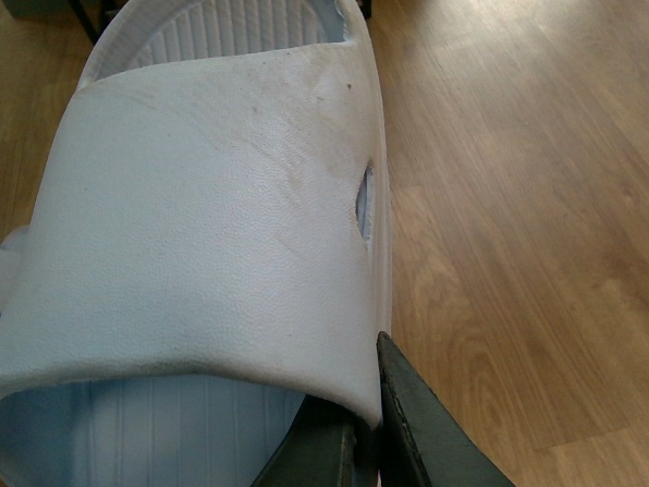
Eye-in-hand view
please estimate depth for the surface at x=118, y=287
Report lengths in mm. approx. 67 millimetres
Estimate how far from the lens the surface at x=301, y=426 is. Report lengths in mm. approx. 65 millimetres
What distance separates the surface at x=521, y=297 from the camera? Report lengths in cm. approx. 51.8 centimetres
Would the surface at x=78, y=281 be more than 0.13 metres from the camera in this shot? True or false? false
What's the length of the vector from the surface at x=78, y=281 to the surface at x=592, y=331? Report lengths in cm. approx. 55.5 centimetres
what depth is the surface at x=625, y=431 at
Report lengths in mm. approx. 433 millimetres
